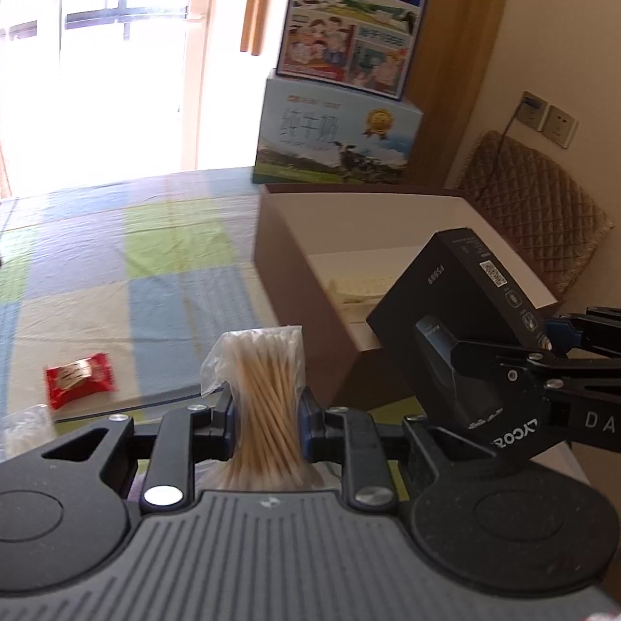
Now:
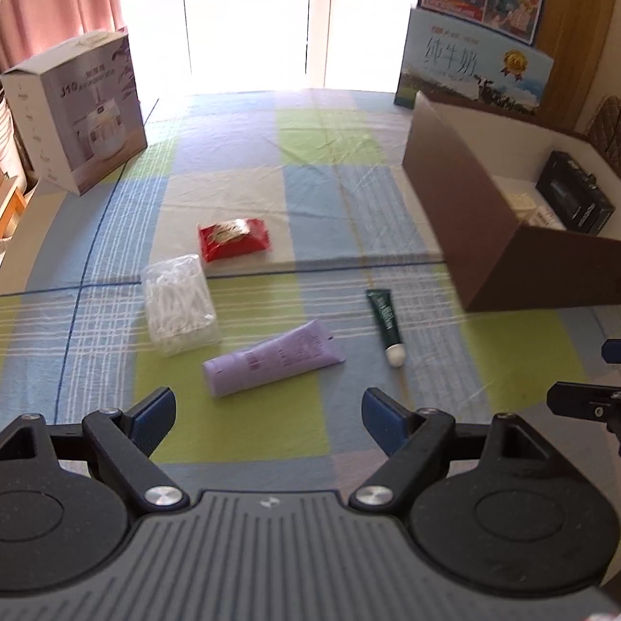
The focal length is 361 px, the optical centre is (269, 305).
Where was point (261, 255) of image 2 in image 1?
[106, 395]
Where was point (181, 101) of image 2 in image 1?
[37, 202]
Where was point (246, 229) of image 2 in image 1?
[88, 371]
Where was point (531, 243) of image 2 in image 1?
[378, 362]
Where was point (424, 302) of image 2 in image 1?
hidden
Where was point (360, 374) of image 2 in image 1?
hidden
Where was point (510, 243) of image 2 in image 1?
[351, 368]
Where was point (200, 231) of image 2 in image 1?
[48, 373]
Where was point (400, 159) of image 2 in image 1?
[251, 254]
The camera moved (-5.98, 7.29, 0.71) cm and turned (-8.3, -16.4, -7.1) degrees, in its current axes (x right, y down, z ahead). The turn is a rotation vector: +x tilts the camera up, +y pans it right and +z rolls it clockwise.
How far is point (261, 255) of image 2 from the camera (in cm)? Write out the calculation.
Same point in image 1: (106, 395)
Lens distortion: too large to triangulate
Depth by eye: about 35.9 cm
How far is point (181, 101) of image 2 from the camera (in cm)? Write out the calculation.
Same point in image 1: (37, 202)
Lens distortion: too large to triangulate
Depth by eye: about 57.7 cm
